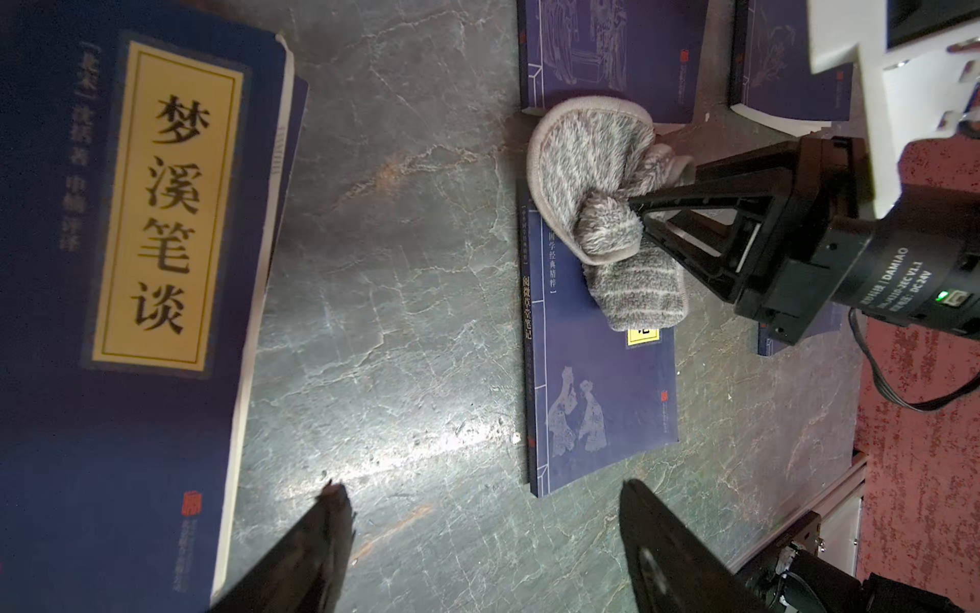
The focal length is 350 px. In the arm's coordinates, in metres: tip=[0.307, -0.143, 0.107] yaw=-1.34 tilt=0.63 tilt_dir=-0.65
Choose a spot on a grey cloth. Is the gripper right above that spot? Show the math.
Grey cloth: at (588, 154)
Where the gripper would land: (395, 393)
Offset right in the picture ≈ 0.112 m
Offset up in the picture ≈ 0.123 m
Picture right, in the arm's axes = (cos(yaw), sin(yaw)) = (cos(-1.34), sin(-1.34)) = (0.229, -0.973)
Picture up, in the arm's axes = (-sin(yaw), cos(yaw)) = (0.973, 0.229)
Move = offset right × picture right + offset up × picture up = 0.112 × (0.229, -0.973) + 0.123 × (0.973, 0.229) = (0.145, -0.081) m
New position = tip + move = (0.307, -0.143) + (0.145, -0.081) = (0.452, -0.224) m
Distance to move = √(0.145² + (-0.081)²) = 0.166 m
Lined up (within 0.02 m)? 0.166 ≥ 0.02, so no
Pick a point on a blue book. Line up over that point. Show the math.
Blue book: at (598, 414)
Where the gripper would land: (395, 393)
Offset right in the picture ≈ 0.140 m
Offset up in the picture ≈ -0.036 m
Picture right, in the arm's axes = (cos(yaw), sin(yaw)) = (cos(-1.34), sin(-1.34)) = (0.229, -0.973)
Picture up, in the arm's axes = (-sin(yaw), cos(yaw)) = (0.973, 0.229)
Move = offset right × picture right + offset up × picture up = 0.140 × (0.229, -0.973) + (-0.036) × (0.973, 0.229) = (-0.003, -0.144) m
New position = tip + move = (0.307, -0.143) + (-0.003, -0.144) = (0.304, -0.287) m
Distance to move = √((-0.003)² + (-0.144)²) = 0.144 m
Lined up before the move (within 0.02 m)? 0.144 ≥ 0.02, so no
